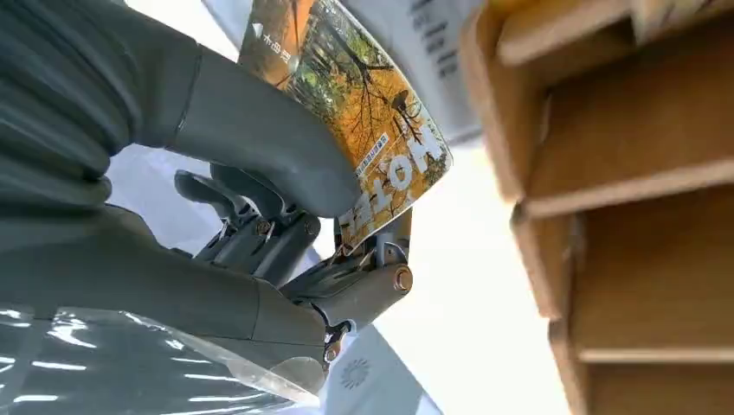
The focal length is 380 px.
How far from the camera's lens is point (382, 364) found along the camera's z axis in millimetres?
1060

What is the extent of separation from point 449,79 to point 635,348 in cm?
8.4

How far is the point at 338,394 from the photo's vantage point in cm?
102.9

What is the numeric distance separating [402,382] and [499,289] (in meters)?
0.997

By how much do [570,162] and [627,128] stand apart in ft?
0.040

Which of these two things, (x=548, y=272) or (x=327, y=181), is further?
(x=327, y=181)

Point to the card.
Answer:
(373, 122)

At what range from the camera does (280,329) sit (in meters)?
0.089

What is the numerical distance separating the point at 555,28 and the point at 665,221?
2.14 inches

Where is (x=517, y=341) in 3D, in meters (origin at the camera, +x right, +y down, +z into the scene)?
(0.098, 0.087, 0.244)

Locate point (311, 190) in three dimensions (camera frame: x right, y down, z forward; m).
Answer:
(-0.015, -0.005, 0.099)

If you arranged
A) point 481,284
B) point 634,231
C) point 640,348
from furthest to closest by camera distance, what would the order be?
point 481,284 → point 634,231 → point 640,348

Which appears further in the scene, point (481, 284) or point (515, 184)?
point (481, 284)

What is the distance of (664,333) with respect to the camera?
2.60 inches

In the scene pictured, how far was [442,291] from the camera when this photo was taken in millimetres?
234

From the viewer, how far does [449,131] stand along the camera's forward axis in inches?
4.98

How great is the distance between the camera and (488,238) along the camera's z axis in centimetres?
18.6

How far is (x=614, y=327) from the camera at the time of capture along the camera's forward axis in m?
0.073
